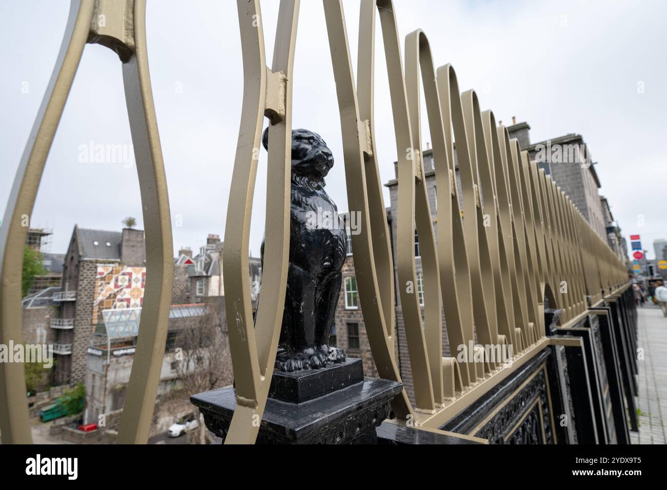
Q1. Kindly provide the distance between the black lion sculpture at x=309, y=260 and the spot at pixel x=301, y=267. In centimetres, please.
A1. 1.9 centimetres

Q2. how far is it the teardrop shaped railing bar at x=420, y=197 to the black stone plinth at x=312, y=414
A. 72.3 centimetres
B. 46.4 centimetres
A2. B

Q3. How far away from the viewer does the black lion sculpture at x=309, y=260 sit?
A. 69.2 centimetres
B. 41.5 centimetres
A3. A

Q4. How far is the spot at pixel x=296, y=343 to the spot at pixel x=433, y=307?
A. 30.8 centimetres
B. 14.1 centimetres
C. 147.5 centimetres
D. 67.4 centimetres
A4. A

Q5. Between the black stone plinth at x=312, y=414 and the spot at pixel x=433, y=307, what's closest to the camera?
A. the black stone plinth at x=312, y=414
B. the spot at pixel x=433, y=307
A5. A

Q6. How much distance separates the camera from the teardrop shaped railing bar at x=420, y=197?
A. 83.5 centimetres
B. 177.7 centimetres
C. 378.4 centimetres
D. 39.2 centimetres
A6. A

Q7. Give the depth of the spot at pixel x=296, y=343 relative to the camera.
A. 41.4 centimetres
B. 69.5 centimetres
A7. B

